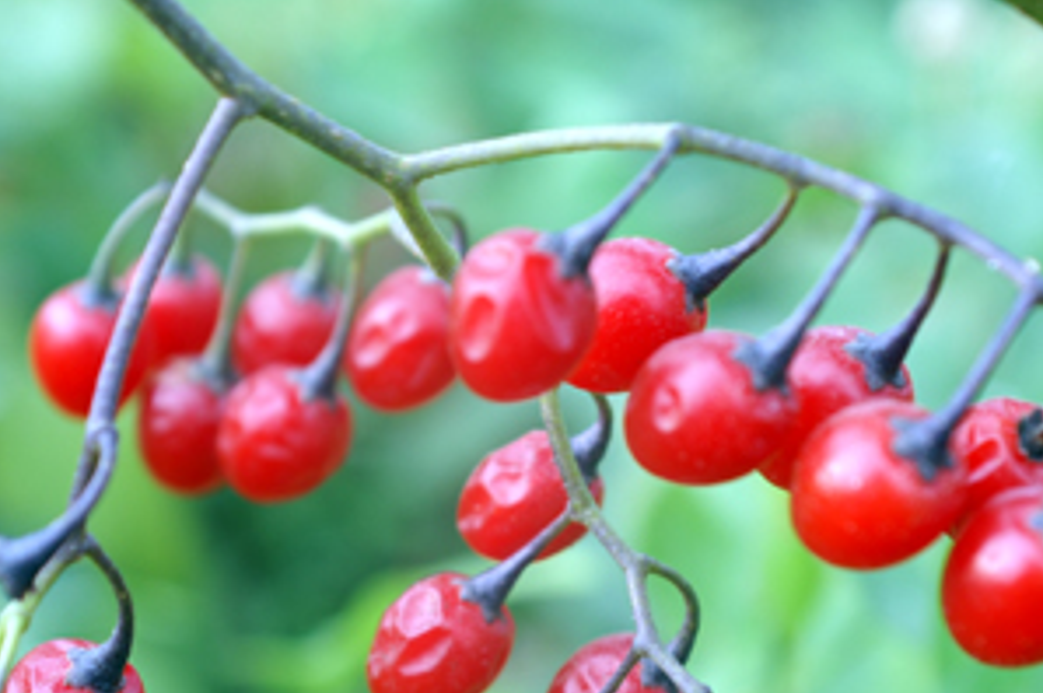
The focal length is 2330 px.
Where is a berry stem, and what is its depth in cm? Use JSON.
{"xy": [810, 306], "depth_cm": 12.5}
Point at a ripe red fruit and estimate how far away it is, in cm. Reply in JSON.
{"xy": [519, 316], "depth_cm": 12.6}
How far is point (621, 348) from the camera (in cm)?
13.9
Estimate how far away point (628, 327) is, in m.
0.139
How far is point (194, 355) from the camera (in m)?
0.175
